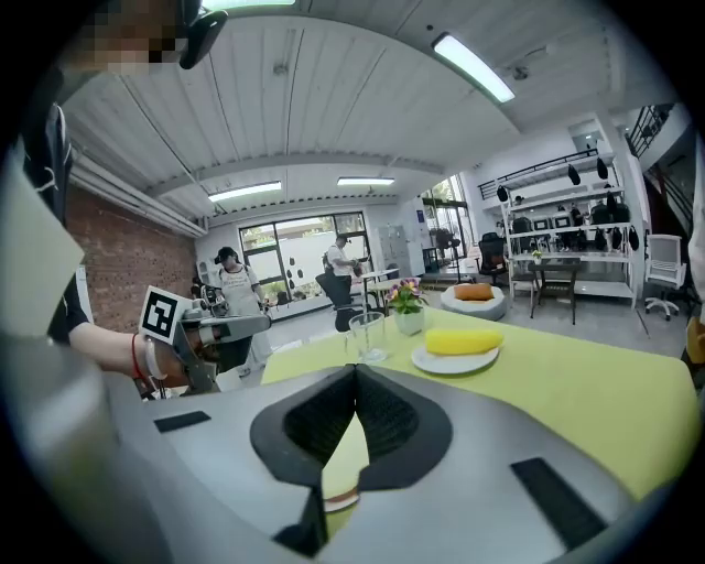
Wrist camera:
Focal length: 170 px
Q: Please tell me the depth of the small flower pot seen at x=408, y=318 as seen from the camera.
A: Roughly 42.6 centimeters.
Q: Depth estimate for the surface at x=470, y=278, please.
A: About 316.4 centimeters from the camera.
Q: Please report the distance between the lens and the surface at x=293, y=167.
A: Close to 222.2 centimeters.
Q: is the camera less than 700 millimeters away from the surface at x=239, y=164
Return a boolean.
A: False
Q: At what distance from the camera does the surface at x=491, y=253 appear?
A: Approximately 257.6 centimeters.
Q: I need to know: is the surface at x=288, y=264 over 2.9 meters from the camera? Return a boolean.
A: True
